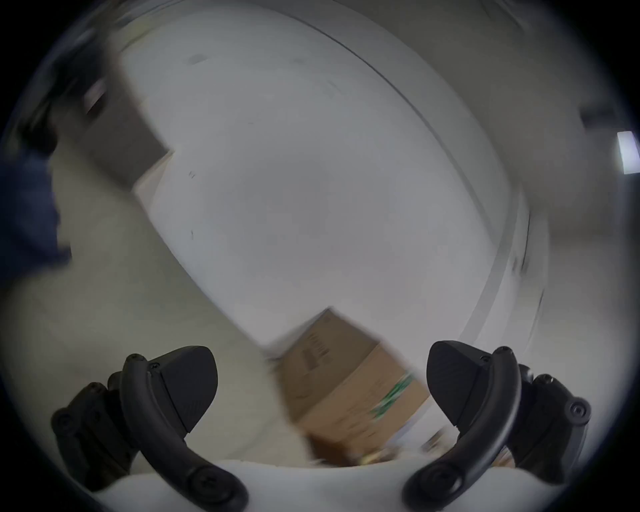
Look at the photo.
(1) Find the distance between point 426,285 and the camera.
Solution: 143.8 centimeters
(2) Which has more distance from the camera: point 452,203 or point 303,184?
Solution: point 452,203
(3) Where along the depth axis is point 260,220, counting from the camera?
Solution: 111.1 centimeters
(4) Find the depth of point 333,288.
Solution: 122.6 centimeters
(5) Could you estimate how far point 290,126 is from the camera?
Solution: 118.0 centimeters
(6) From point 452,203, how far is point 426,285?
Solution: 94.2 centimeters
